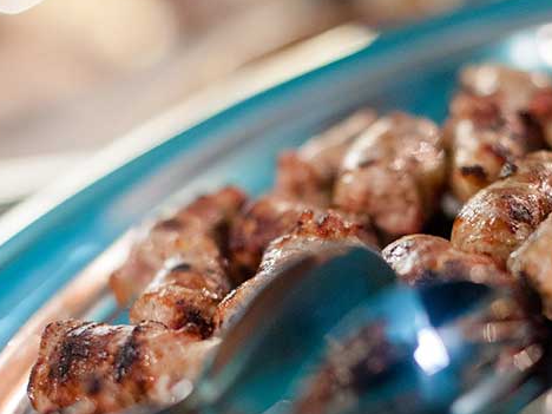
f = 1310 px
| the browned meat piece @ 110,369 depth (from camera) | 371 mm |
| the browned meat piece @ 110,369 grasp width | 25 mm |
| the browned meat piece @ 110,369 end-to-end length | 55 mm |
